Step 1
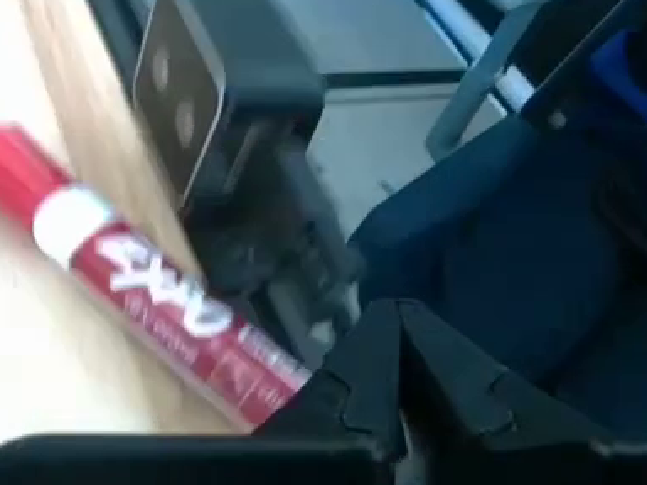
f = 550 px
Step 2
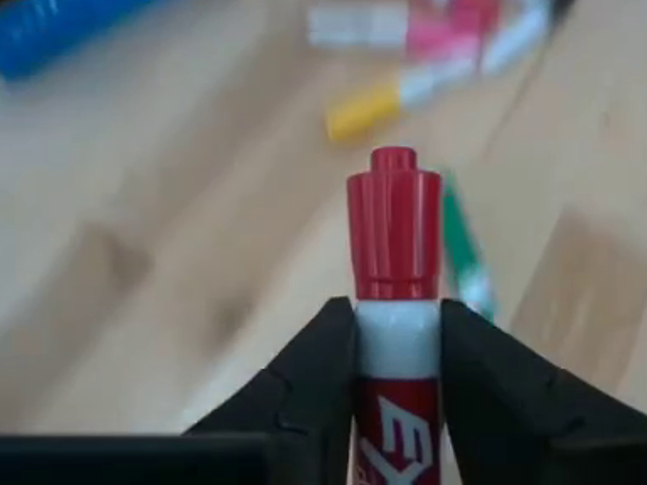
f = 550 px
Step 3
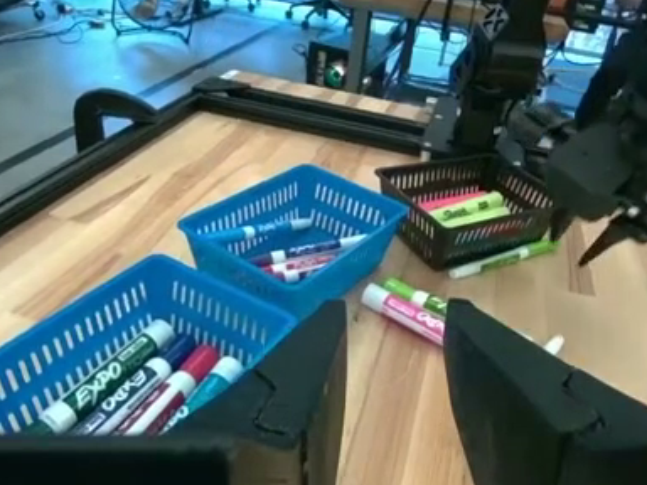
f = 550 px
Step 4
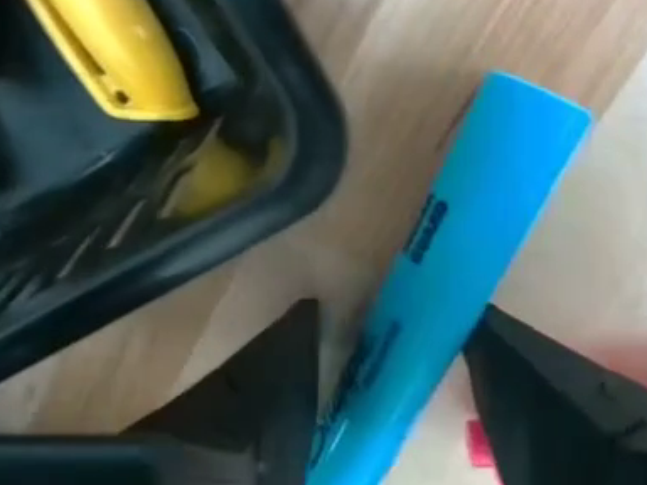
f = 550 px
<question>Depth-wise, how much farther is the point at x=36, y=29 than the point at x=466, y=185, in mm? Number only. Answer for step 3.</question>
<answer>3340</answer>
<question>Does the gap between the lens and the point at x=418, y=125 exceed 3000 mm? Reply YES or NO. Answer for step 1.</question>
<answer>NO</answer>
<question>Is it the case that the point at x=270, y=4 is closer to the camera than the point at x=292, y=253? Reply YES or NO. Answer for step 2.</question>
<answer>NO</answer>
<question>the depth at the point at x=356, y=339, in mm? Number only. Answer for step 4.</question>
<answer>106</answer>
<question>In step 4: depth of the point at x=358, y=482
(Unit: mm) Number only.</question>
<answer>92</answer>
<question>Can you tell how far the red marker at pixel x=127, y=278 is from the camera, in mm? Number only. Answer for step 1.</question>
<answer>121</answer>
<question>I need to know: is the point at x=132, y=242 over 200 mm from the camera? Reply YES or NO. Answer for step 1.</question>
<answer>NO</answer>
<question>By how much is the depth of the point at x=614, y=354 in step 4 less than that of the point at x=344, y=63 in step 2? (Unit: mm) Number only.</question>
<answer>169</answer>
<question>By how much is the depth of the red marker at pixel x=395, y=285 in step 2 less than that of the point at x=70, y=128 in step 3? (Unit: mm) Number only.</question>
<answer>2581</answer>
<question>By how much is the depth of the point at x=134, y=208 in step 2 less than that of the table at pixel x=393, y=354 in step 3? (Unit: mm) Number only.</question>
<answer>151</answer>
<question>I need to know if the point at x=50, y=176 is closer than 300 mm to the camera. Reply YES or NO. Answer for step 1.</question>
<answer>YES</answer>
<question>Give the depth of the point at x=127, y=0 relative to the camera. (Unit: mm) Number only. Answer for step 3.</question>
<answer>4206</answer>
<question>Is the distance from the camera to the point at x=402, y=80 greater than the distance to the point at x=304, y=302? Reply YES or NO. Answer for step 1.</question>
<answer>YES</answer>
